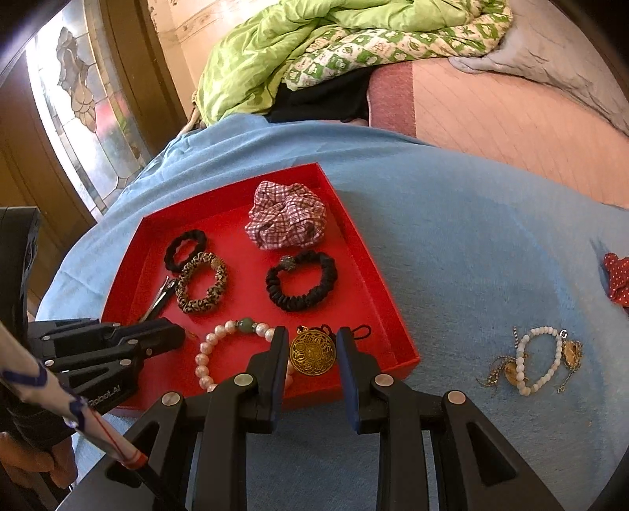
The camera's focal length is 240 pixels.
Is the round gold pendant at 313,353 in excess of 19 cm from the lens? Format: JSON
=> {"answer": false}
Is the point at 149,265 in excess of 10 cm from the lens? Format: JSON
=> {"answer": true}
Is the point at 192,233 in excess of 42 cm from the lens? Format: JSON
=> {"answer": false}
